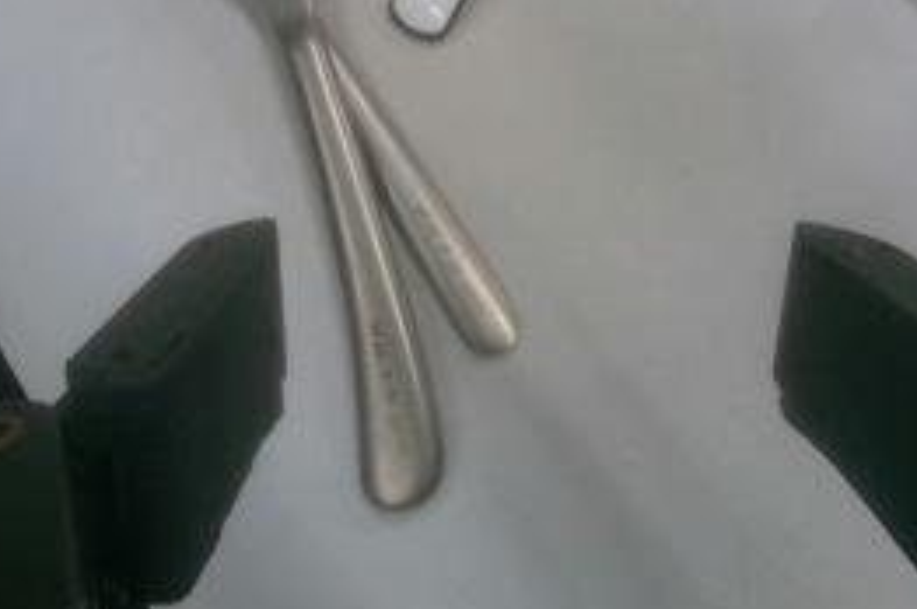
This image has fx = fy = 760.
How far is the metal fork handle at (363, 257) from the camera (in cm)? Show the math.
Real size: about 11.2 cm
Edge pixels: (320, 25), (410, 503)
Size in pixels = sqrt((410 - 320)^2 + (503 - 25)^2) = 486 px
Depth = focal length * real size / size in pixels = 760 * 11.2 / 486 = 17.5 cm
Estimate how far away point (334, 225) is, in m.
0.174
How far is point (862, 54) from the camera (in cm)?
19.9
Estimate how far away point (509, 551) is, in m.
0.161
